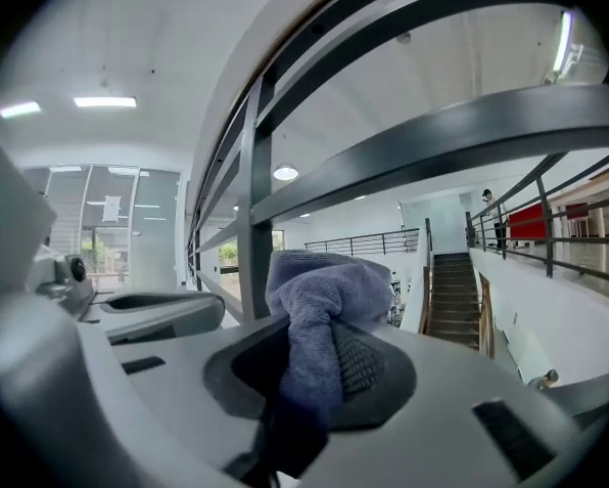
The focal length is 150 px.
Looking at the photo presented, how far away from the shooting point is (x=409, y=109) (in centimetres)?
256.2

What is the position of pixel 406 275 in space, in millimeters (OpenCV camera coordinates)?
(3783, 1205, 5067)

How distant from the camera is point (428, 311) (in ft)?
9.695

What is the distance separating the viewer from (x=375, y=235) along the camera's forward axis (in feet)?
20.002

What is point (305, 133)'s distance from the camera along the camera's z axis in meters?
3.642

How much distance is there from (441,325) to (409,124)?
4.388 meters

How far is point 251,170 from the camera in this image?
0.758 feet

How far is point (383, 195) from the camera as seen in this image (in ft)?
19.481

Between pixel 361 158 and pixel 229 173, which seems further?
pixel 229 173

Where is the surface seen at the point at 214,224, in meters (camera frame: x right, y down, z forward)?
(-3.907, -0.821, 6.129)

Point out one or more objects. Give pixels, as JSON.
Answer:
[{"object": "cloth", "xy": [318, 299]}]

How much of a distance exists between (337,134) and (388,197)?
3474mm

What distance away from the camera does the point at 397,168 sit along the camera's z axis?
0.137 metres

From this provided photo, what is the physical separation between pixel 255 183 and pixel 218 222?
22.423 feet

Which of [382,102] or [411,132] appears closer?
[411,132]

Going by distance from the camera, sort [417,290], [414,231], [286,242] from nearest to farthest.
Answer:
1. [417,290]
2. [414,231]
3. [286,242]

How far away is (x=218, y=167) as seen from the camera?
2.031 ft

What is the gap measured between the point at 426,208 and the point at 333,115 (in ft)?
19.041
